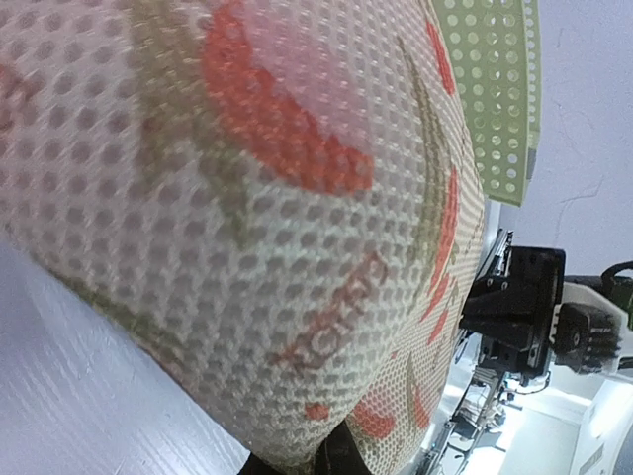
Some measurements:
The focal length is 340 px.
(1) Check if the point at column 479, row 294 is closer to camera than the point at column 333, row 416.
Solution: no
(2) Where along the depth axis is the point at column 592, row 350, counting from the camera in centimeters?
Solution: 12.9 centimetres from the camera.
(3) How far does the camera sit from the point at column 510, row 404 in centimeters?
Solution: I'd say 301.5 centimetres.
